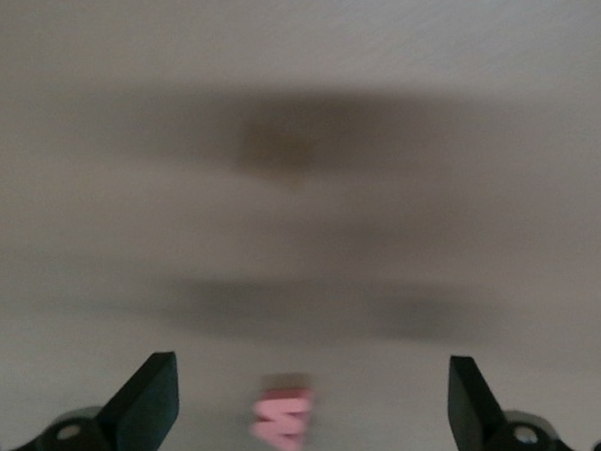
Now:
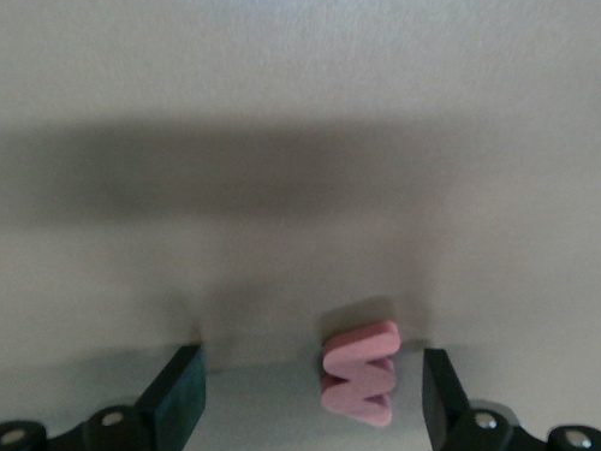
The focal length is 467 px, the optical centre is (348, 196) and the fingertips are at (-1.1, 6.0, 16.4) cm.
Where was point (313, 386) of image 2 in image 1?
[248, 418]
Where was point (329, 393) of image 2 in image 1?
[256, 426]
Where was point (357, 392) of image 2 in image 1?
[276, 429]
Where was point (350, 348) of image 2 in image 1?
[275, 402]
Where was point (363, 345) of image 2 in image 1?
[285, 402]
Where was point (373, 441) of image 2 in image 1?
out of view
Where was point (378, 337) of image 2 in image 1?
[296, 399]
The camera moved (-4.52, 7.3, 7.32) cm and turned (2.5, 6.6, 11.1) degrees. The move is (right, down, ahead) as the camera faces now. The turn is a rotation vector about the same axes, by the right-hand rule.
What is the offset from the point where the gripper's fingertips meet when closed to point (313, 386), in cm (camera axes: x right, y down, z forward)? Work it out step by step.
In image 1: (248, 418)
Lens distortion: small
Corrected for the turn = (248, 418) rotated by (-2.5, -6.6, -11.1) degrees = (237, 471)
Parallax in y = 471 - 386 = 85 px
Pixels from centre = 471 - 196 = 275 px
Depth = (focal length · move down - pixels from centre · move ahead) / parallax = (467 · 7.3 - 275 · 7.32) / 85 = (3409.1 - 2013) / 85 = 1396.1 / 85 = 16.4 cm
Right of the camera = (x - centre x) · depth / focal length = (313 - 348) · 16.4 / 467 = -1.2 cm
Down from the camera = (y - centre y) · depth / focal length = (386 - 196) · 16.4 / 467 = 6.7 cm
Offset = (right, down, depth) - fingertips = (-1.2, 6.7, 16.4) - (-1.1, 6.0, 16.4) = (-0.1, 0.7, 0.0) cm
Between the fingers? yes
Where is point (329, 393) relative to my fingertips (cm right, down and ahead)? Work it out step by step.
In image 1: (256, 426)
Lens distortion: small
Corrected for the turn = (256, 426) rotated by (-2.5, -6.6, -11.1) degrees = (247, 477)
Parallax in y = 477 - 393 = 84 px
Pixels from centre = 477 - 196 = 281 px
Depth = (focal length · move down - pixels from centre · move ahead) / parallax = (467 · 7.3 - 281 · 7.32) / 84 = (3409.1 - 2056.92) / 84 = 1352.18 / 84 = 16.1 cm
Right of the camera = (x - centre x) · depth / focal length = (329 - 348) · 16.1 / 467 = -0.7 cm
Down from the camera = (y - centre y) · depth / focal length = (393 - 196) · 16.1 / 467 = 6.8 cm
Offset = (right, down, depth) - fingertips = (-0.7, 6.8, 16.1) - (-1.1, 6.0, 16.4) = (0.4, 0.8, -0.3) cm
Between the fingers? yes
